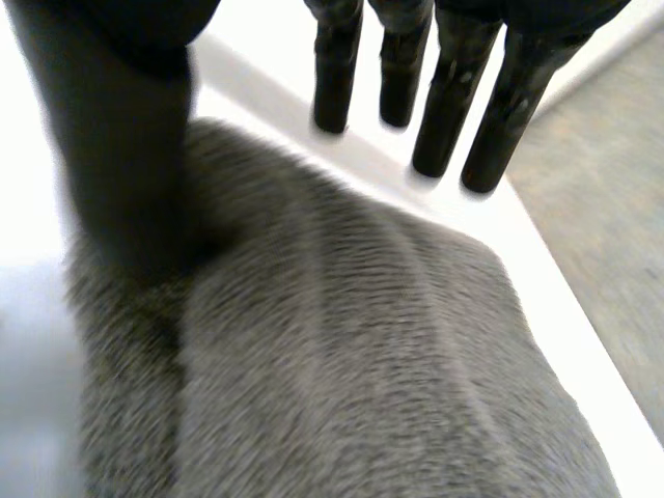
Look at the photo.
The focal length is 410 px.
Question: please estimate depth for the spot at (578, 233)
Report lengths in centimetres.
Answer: 64.6 centimeters

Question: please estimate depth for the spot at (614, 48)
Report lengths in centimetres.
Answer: 68.3 centimeters

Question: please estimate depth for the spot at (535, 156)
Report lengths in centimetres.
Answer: 74.8 centimeters

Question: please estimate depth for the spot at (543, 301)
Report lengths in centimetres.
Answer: 53.4 centimeters

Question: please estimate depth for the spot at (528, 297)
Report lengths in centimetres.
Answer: 51.4 centimeters

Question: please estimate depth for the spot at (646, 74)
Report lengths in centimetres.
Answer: 64.1 centimeters

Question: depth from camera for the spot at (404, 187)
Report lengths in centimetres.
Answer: 48.4 centimeters

